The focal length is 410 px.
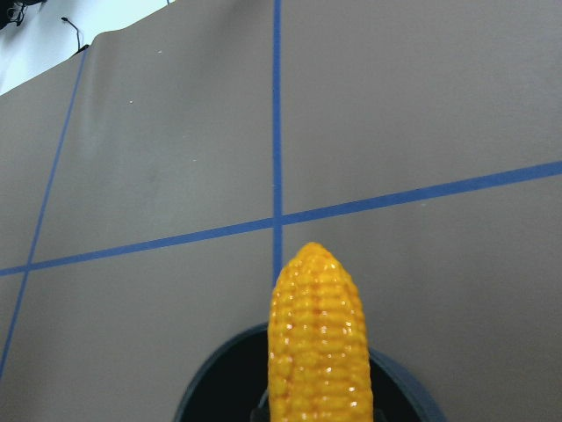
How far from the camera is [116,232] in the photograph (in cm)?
49.8

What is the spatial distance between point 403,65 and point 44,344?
0.515m

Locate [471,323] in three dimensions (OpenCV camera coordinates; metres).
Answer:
(0.133, 0.080, 0.283)

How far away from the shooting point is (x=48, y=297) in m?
0.519

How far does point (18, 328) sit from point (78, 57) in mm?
461

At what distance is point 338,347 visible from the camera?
0.128 meters

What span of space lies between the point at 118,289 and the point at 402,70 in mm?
381

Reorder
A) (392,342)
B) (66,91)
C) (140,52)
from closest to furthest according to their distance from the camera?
(392,342), (140,52), (66,91)

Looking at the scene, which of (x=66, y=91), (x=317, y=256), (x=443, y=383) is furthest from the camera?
(x=66, y=91)

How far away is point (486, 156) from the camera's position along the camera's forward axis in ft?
1.036

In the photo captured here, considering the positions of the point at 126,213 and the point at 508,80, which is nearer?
the point at 508,80

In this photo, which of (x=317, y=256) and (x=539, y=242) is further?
(x=539, y=242)

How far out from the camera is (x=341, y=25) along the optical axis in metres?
0.438

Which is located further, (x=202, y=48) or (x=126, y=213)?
(x=202, y=48)

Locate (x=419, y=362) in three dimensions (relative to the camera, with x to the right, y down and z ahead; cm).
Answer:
(9.9, 10.9, 28.9)

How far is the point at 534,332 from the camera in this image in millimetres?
264

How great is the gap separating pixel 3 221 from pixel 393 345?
24.83 inches

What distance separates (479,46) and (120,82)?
19.51 inches

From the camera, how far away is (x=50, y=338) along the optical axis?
489mm

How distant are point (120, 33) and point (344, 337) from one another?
2.273ft

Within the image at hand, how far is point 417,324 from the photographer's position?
299mm

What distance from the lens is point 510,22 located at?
0.344 m

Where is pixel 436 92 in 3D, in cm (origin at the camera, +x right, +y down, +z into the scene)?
(13.7, -10.2, 35.6)
